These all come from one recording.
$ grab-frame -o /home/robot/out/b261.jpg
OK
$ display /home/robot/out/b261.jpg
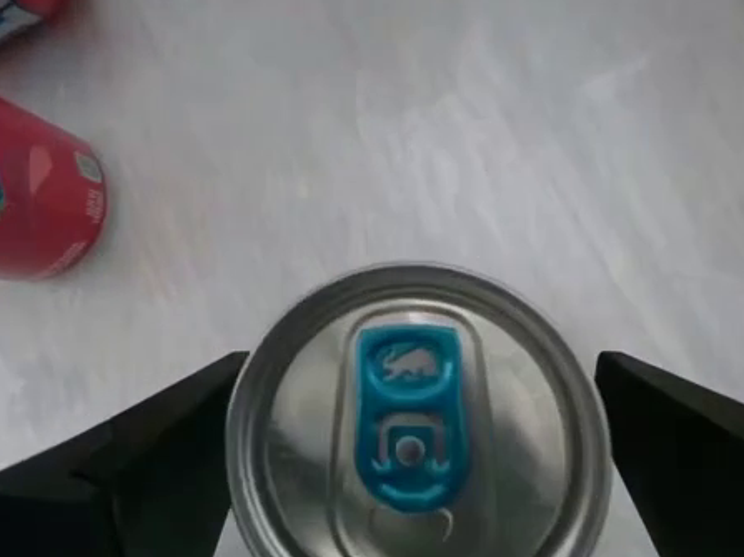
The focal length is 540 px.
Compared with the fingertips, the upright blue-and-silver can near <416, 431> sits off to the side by 0.6 cm to the left.
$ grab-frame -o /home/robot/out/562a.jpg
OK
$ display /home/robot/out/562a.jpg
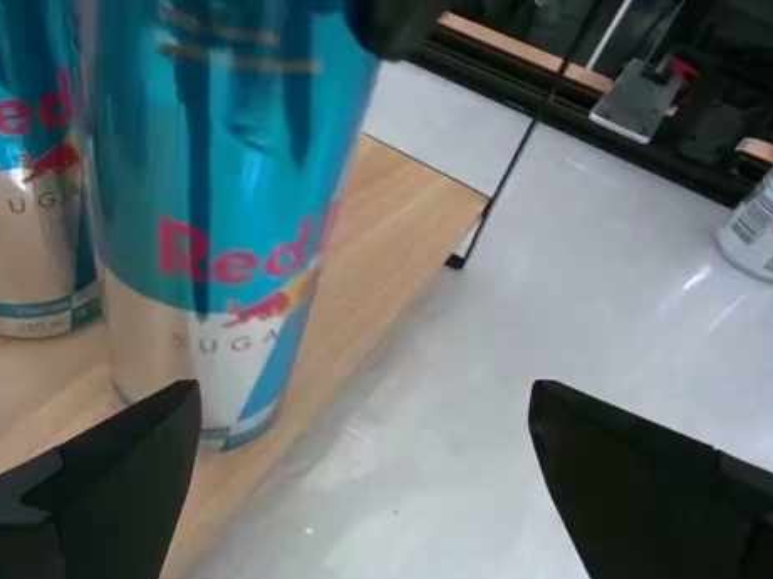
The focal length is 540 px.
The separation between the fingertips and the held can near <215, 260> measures 4.0 cm.
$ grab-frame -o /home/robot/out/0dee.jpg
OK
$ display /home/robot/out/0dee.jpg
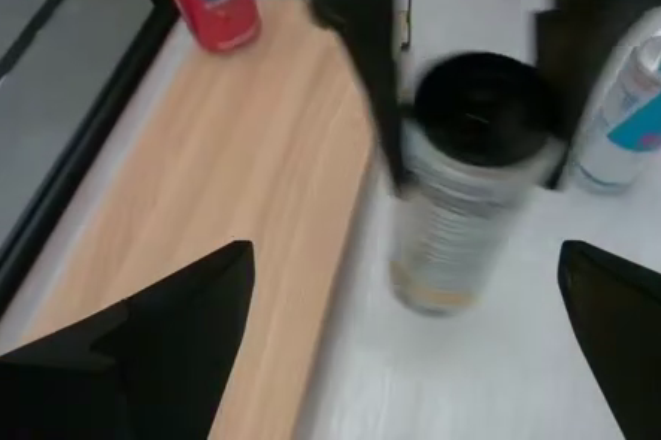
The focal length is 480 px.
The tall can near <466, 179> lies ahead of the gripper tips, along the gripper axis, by 5.6 cm.
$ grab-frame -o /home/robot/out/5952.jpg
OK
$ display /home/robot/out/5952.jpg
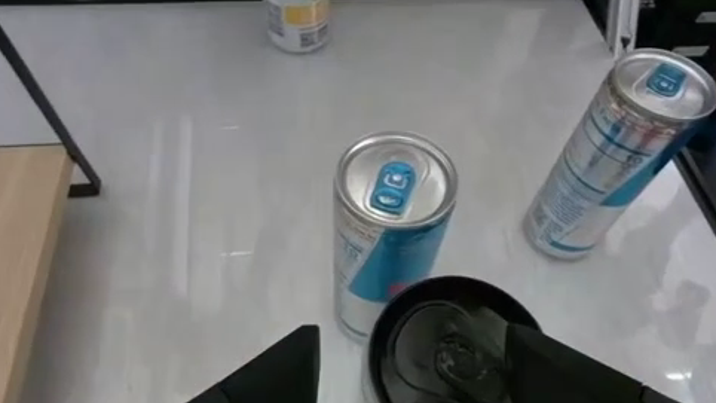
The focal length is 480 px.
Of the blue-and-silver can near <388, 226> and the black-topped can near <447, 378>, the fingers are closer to the black-topped can.
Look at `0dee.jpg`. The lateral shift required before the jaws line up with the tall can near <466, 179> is 2.6 cm to the right.
